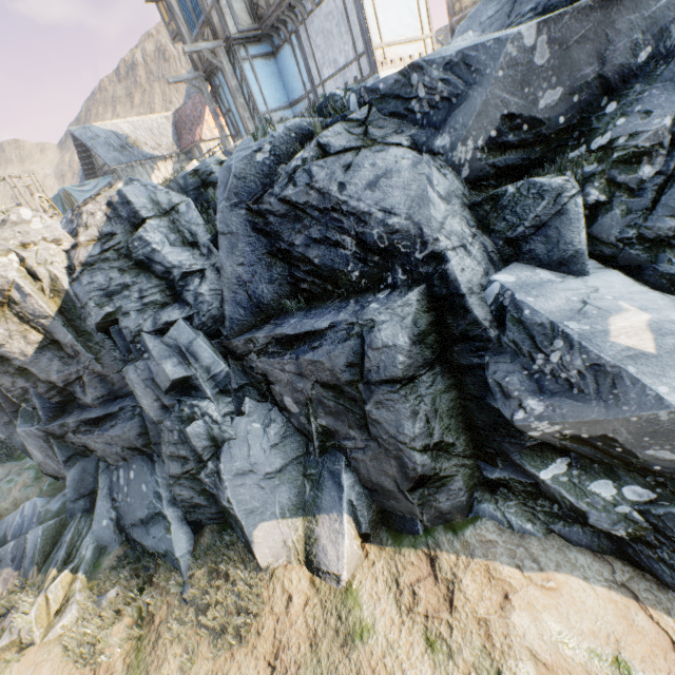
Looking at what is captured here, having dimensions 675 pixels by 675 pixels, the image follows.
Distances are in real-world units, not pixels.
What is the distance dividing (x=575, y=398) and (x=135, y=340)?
8.28 m

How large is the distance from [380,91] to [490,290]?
165 inches

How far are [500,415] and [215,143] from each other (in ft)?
89.4

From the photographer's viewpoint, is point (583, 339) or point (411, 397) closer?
point (583, 339)

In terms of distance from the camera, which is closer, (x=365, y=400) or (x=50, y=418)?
(x=365, y=400)

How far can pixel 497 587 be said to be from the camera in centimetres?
582

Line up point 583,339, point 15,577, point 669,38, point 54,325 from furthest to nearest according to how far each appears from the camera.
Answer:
point 15,577, point 54,325, point 669,38, point 583,339

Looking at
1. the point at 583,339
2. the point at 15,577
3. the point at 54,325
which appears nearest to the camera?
the point at 583,339

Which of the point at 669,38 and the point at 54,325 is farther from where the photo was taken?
the point at 54,325

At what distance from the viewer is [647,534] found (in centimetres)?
559

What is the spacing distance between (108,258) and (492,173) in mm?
8240

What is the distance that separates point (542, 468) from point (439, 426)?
209 centimetres

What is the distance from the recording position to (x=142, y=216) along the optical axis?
25.3 ft

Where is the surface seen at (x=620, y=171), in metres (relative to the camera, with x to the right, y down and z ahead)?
(4.83, -2.84, 5.76)

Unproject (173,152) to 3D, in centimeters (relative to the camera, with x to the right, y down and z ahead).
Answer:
(-1188, -1340, 2444)

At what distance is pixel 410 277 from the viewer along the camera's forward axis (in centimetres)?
595

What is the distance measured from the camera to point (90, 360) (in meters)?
7.98

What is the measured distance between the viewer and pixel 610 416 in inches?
189

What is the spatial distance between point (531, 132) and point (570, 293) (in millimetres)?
2998

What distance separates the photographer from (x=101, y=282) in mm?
7379

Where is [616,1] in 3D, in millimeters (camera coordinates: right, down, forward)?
(4146, -4992, 5016)

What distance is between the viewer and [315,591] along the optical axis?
21.1 ft

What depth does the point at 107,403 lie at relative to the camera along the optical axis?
338 inches
